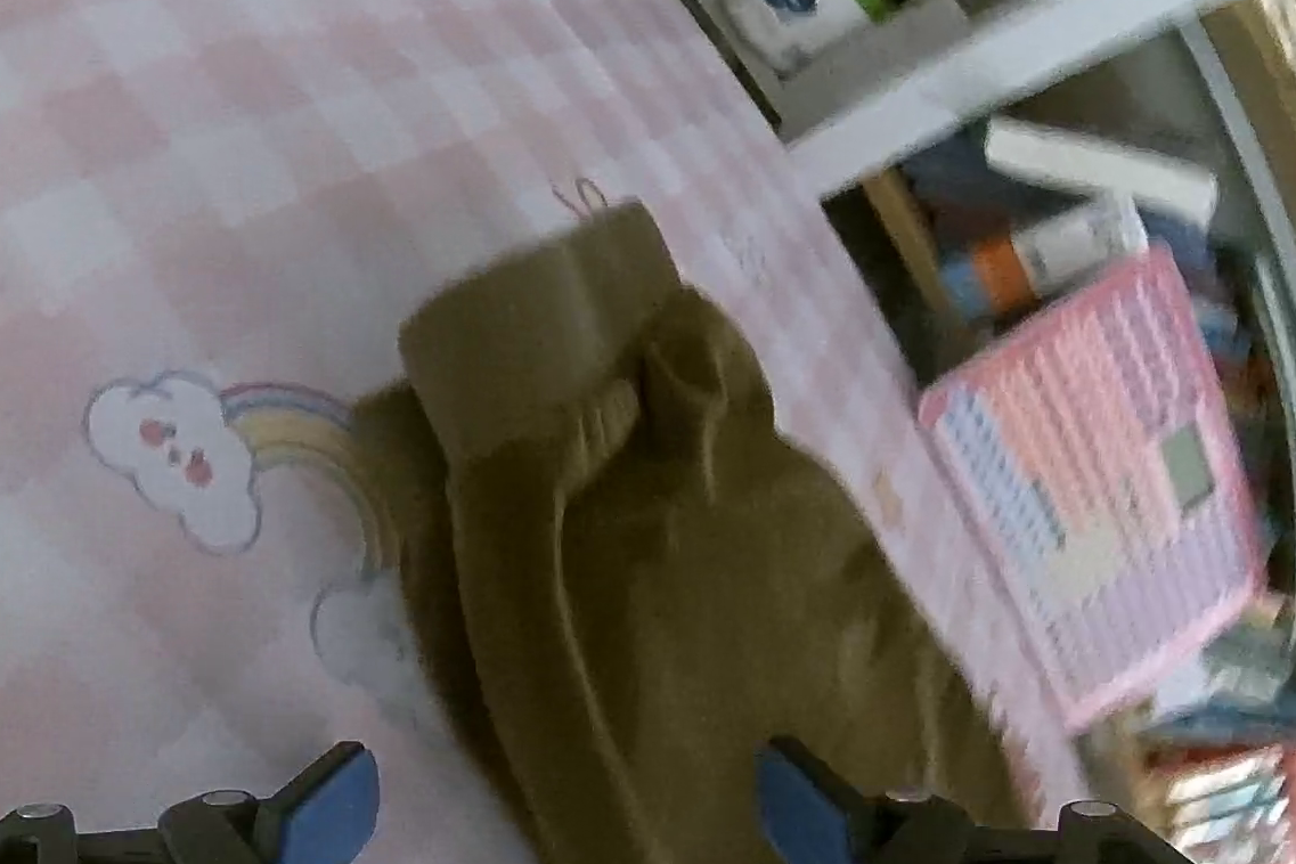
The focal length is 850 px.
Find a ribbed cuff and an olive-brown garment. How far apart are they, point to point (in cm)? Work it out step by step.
Ribbed cuff: pixel (544, 335), depth ≈ 15.7 cm
Olive-brown garment: pixel (663, 597), depth ≈ 18.7 cm
Offset across the image ≈ 5.7 cm
Depth offset = 18.7 − 15.7 = 3.0 cm
Distance = √(offset across the image² + depth offset²) = √(5.7² + 3.0²) = 6.4 cm
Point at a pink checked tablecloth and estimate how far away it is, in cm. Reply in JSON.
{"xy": [2, 221], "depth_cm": 13.4}
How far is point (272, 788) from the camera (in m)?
0.148
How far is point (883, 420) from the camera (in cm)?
44.6
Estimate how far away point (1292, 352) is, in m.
0.422
